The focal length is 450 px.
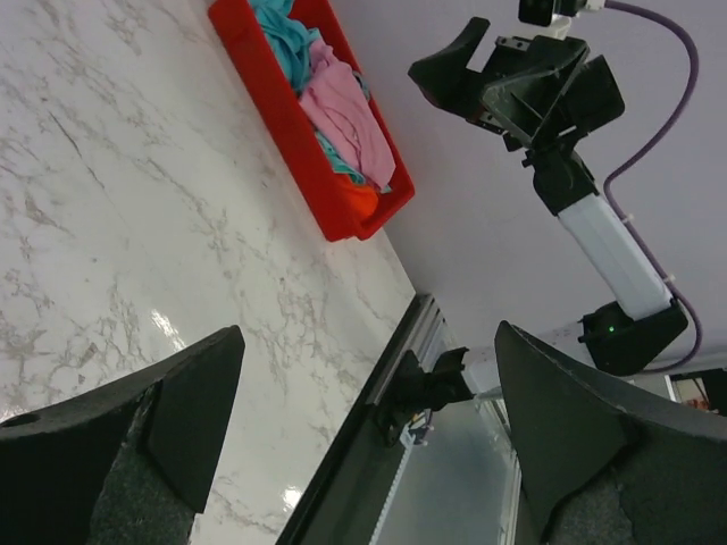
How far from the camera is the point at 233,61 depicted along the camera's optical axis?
0.683m

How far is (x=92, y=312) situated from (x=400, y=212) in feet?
2.273

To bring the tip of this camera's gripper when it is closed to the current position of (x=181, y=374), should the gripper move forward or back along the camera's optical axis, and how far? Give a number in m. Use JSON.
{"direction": "back", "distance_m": 0.050}

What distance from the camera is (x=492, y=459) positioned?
1.086 meters

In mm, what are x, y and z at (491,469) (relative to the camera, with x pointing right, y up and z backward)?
(290, -469, -1062)

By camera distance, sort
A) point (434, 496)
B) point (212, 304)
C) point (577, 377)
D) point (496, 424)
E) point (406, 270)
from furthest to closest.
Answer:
point (496, 424), point (406, 270), point (434, 496), point (212, 304), point (577, 377)

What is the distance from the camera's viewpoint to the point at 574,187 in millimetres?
519

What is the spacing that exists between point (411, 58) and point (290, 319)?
55.7 cm

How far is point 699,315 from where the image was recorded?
854mm

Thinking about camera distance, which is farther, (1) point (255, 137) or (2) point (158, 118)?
(1) point (255, 137)

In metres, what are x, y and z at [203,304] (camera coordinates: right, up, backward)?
(-0.195, -0.036, -0.522)

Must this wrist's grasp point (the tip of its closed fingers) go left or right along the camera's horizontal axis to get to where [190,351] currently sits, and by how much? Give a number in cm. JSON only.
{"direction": "left", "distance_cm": 4.4}

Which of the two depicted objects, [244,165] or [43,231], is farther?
[244,165]

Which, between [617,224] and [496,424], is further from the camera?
[496,424]

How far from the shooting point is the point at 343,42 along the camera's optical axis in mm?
866

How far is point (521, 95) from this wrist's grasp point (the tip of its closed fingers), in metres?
0.340

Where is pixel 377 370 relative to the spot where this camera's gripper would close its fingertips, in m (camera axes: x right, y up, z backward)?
(0.015, -0.152, -0.640)

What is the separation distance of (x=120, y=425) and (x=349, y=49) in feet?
3.016

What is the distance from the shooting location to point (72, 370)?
38.8 centimetres

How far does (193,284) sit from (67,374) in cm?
16.4

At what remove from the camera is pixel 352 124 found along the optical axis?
0.741 metres

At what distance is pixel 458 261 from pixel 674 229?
0.412 m

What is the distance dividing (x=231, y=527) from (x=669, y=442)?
1.692 ft

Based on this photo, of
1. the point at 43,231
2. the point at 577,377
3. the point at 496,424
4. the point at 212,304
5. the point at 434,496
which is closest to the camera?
the point at 577,377

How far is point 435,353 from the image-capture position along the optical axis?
0.982 metres

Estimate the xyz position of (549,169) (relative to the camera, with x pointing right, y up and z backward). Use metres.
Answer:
(0.207, 0.121, -0.512)

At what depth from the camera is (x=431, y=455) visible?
33.43 inches
